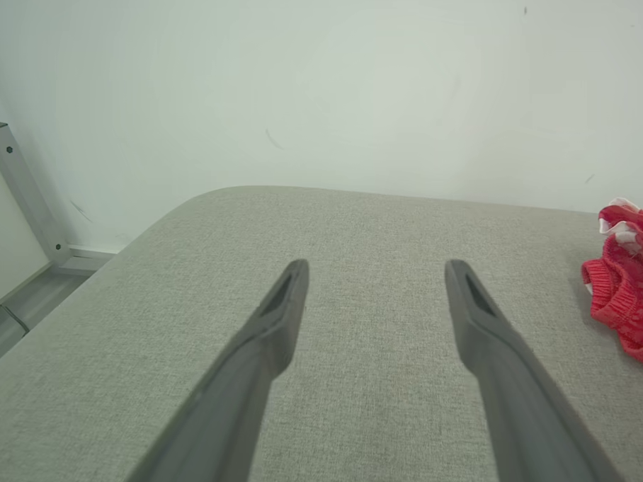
How much extra depth does pixel x=112, y=85 have over pixel x=117, y=422, in cm? Answer in a sentence.
The front-to-back separation from pixel x=117, y=422 back to pixel x=112, y=85 is 42.9 centimetres.
Is the camera closer to pixel x=131, y=135 than to pixel x=326, y=368?
No
Which one's nearer, pixel x=27, y=412 or pixel x=51, y=212? Answer in a sentence.
Out of pixel x=27, y=412 and pixel x=51, y=212, closest to the camera is pixel x=27, y=412.
How far does pixel x=330, y=71 lie from the point of view of this shot, in cm? Answer in a sentence.
From where the picture was taken, pixel x=330, y=71 is about 55.6 centimetres away.
